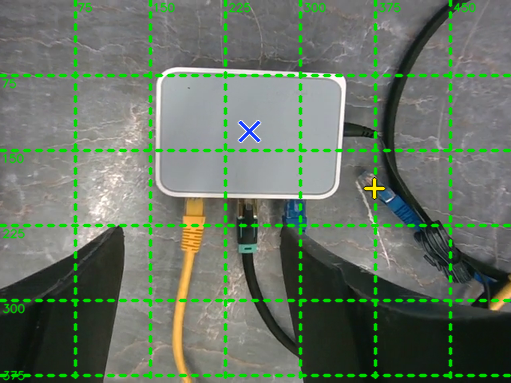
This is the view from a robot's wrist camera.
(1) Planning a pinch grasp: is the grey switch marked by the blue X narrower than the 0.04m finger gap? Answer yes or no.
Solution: no
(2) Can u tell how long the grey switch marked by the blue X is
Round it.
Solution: 0.10m
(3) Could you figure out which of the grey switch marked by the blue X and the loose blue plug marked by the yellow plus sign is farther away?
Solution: the loose blue plug
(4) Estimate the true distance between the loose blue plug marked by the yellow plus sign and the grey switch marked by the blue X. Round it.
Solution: 0.10m
